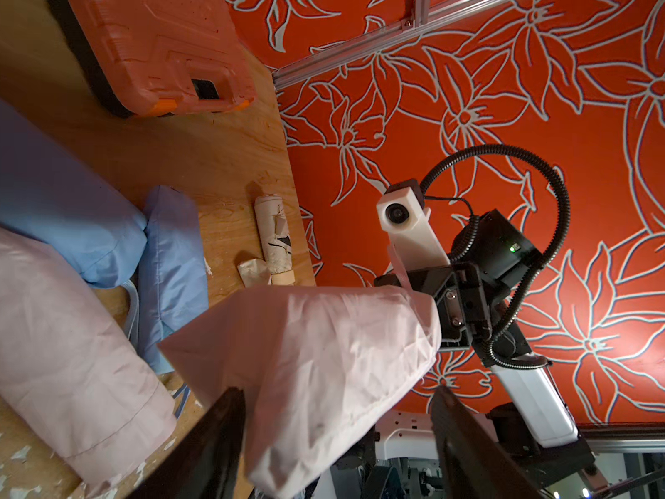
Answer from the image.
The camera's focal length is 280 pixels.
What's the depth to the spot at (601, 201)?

62.6 cm

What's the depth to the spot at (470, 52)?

66.8 cm

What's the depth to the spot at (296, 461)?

8.5 cm

